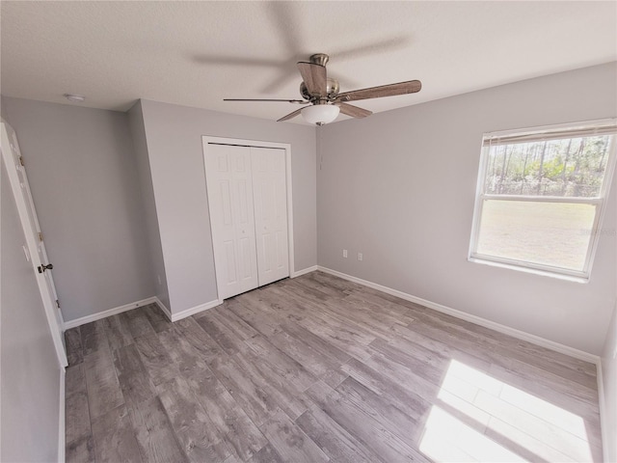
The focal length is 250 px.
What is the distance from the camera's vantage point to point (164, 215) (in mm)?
2672

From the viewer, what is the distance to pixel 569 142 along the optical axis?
81.8 inches

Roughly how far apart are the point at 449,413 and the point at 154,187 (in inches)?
127

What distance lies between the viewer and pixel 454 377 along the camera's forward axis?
2021mm

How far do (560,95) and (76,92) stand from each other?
4.12 meters

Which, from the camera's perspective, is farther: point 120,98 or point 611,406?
point 120,98

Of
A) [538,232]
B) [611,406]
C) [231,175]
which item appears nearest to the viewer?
[611,406]

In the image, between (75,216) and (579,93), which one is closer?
(579,93)

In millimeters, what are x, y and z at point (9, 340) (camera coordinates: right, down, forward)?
(-1295, 474, 1071)

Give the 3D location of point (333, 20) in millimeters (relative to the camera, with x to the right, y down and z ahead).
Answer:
(131, -1118, 1314)

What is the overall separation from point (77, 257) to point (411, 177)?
3.95 metres

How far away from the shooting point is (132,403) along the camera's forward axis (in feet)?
5.99

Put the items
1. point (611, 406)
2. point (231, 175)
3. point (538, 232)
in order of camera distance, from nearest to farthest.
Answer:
point (611, 406)
point (538, 232)
point (231, 175)

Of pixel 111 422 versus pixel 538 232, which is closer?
pixel 111 422

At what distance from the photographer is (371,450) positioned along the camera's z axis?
1.49 metres

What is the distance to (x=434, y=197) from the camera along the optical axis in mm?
2846

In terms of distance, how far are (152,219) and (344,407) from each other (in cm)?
266

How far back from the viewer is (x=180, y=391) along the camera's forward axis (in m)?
1.93

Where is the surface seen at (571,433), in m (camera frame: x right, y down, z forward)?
(1.68, 1.29, 1.58)

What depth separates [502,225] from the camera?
8.19 ft

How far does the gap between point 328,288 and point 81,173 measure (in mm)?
3296

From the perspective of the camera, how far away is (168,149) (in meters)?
2.62

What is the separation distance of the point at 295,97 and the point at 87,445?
123 inches
